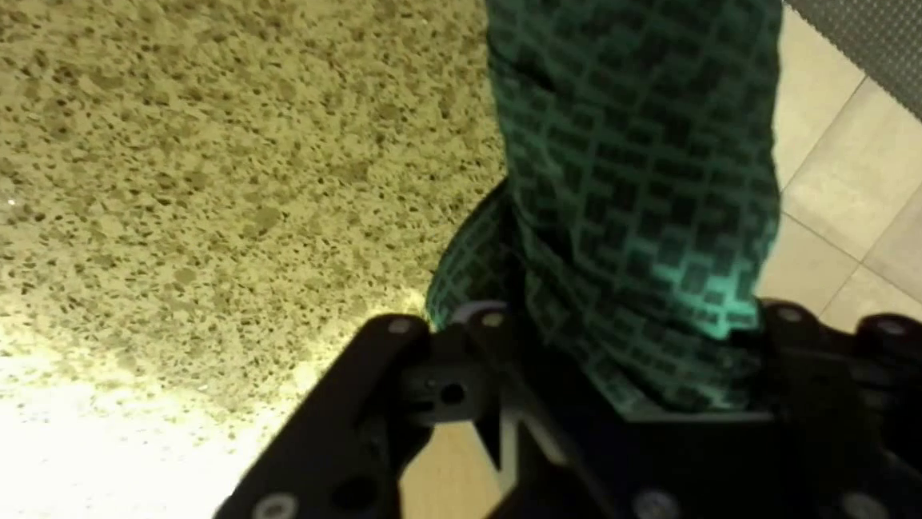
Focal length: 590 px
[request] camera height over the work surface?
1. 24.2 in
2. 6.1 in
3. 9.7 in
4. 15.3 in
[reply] 3.
